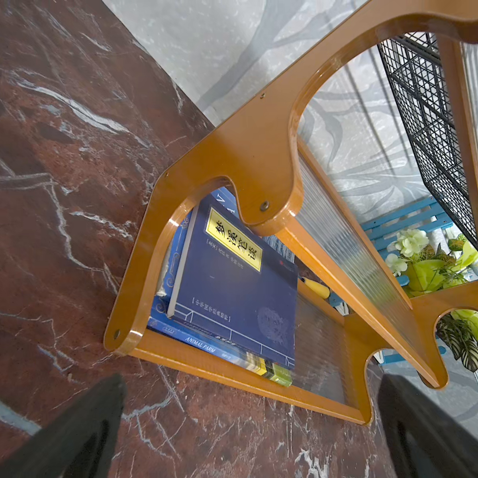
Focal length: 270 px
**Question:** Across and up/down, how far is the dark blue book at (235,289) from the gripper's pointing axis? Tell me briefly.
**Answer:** Go 16 mm left and 84 mm down.

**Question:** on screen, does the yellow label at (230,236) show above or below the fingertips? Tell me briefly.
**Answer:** The yellow label at (230,236) appears above the fingertips in the photo.

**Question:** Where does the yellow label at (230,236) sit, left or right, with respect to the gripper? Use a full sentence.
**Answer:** The side of the gripper that the yellow label at (230,236) is on is the left.

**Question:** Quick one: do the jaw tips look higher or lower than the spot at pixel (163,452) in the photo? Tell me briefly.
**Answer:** The jaw tips are higher in the photo.

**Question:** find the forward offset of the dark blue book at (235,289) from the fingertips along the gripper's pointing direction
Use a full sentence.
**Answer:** Counting only the direction the gripper points, the dark blue book at (235,289) is ahead of the jaw tips by 164 mm.

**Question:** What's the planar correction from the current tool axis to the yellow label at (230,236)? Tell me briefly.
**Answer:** You'd move 23 mm left and 45 mm down.

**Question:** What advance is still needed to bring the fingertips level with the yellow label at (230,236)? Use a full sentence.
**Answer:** The axial distance from the jaws to the yellow label at (230,236) is 204 mm.

